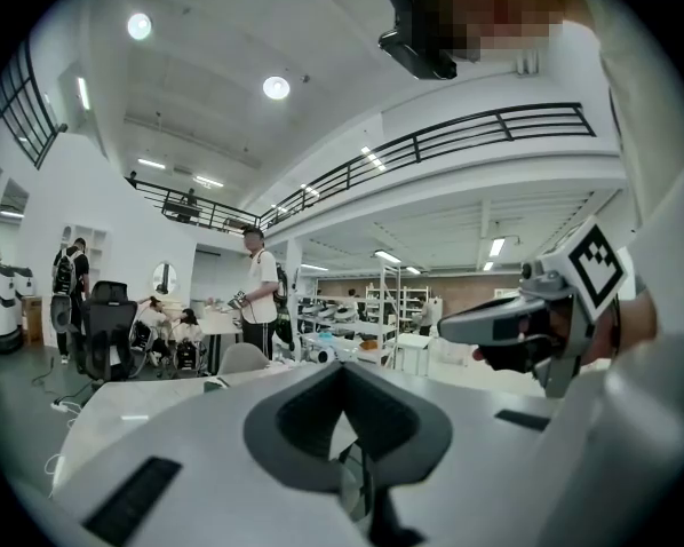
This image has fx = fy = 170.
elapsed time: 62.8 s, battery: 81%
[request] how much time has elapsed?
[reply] 62.8 s
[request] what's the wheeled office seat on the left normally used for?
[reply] sitting at a desk
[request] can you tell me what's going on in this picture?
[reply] it's a fisheye view of a bright, two-level workspace with several people around, shelves at the back, and gripper jaws in the foreground.
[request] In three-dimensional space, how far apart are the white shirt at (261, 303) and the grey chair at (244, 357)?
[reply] Estimated: 0.54 metres.
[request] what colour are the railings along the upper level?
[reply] the railings are black.
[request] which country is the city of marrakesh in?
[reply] marrakesh is in morocco.
